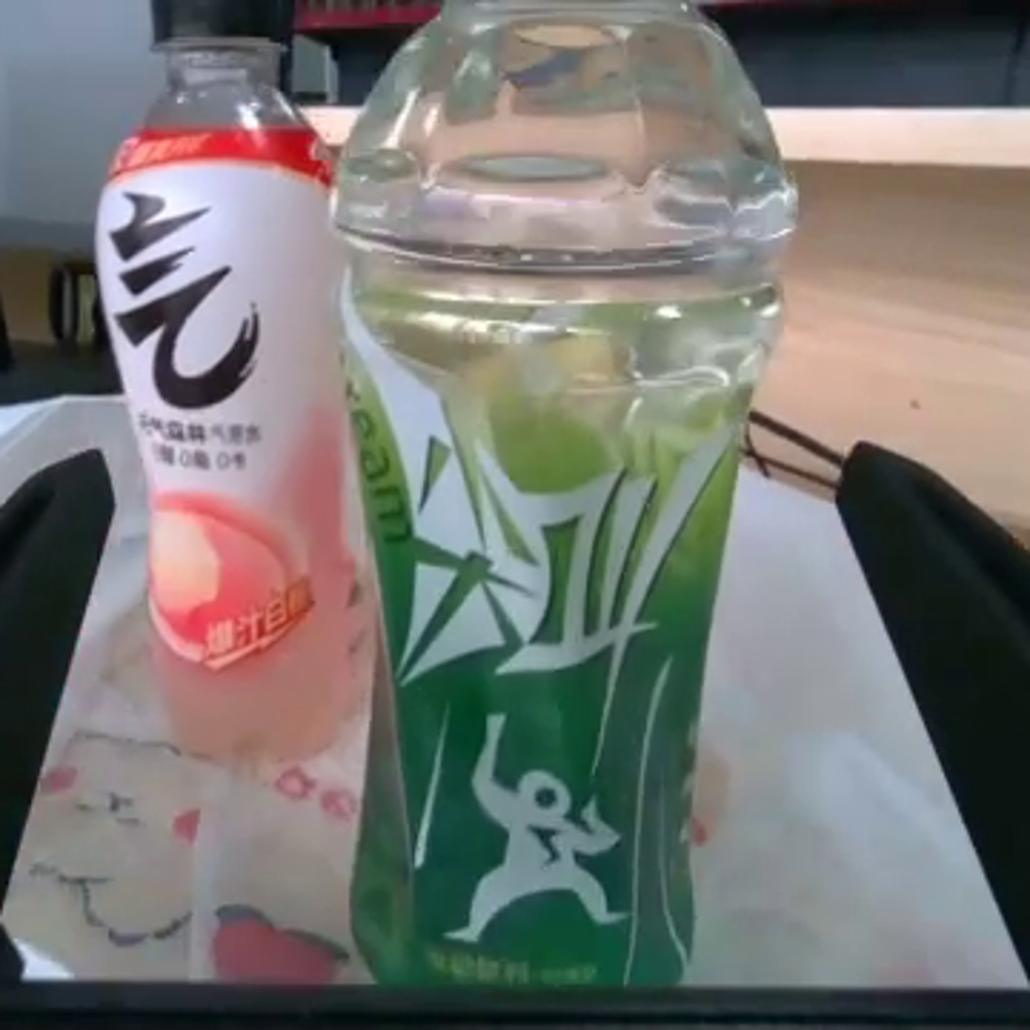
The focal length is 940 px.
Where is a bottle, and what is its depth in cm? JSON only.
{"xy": [567, 190], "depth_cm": 11.0}
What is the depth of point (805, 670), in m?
0.21
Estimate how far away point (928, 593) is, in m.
0.10
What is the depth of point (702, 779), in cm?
20.6
